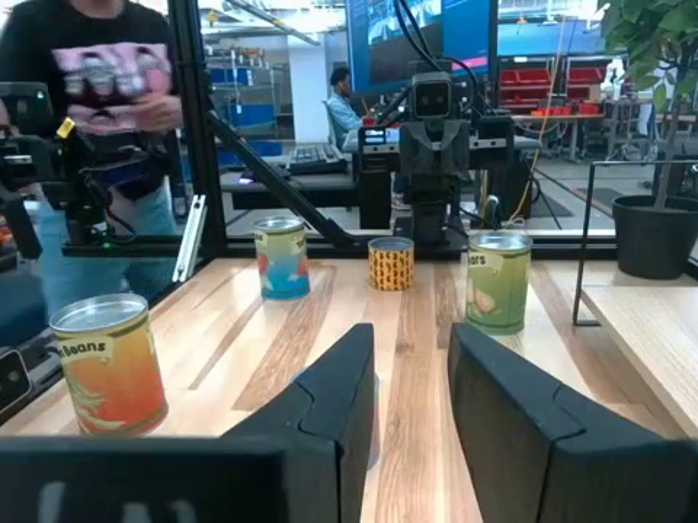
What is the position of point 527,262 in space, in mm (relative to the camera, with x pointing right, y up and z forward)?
(189, -1, 497)

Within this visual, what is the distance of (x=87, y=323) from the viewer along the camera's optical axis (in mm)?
348

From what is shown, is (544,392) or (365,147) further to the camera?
(365,147)

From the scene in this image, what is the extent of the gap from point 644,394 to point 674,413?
79mm

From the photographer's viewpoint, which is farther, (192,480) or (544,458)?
(544,458)

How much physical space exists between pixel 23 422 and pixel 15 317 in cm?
95.9

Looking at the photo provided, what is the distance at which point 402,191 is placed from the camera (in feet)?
2.483

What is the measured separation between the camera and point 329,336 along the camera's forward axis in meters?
0.525

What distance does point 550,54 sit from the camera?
4.007 m

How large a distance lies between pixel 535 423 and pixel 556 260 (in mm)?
729

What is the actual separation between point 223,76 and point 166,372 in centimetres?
397.3

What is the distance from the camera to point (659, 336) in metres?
0.412

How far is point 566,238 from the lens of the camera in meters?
0.774

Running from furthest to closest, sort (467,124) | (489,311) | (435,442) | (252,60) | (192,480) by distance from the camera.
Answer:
(252,60), (467,124), (489,311), (435,442), (192,480)

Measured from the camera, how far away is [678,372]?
0.359 meters

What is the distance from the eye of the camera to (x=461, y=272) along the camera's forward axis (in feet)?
2.284

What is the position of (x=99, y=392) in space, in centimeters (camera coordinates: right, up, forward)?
(-18.4, -9.7, 35.7)
